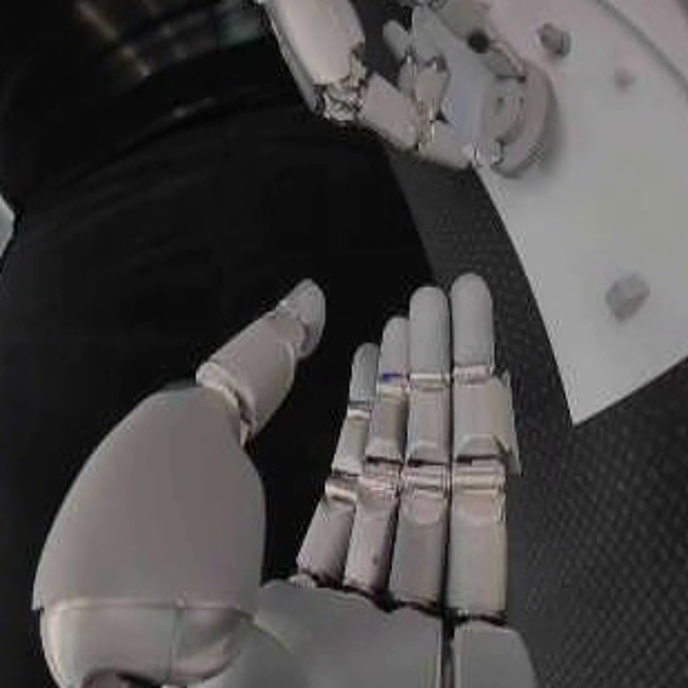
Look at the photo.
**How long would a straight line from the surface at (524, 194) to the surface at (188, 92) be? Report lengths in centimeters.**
about 144 centimetres

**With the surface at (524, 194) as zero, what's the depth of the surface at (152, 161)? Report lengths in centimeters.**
about 89 centimetres

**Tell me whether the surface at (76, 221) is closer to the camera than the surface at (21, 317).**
no

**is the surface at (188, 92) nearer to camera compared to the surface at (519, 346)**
no

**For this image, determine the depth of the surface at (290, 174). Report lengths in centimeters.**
about 96 centimetres

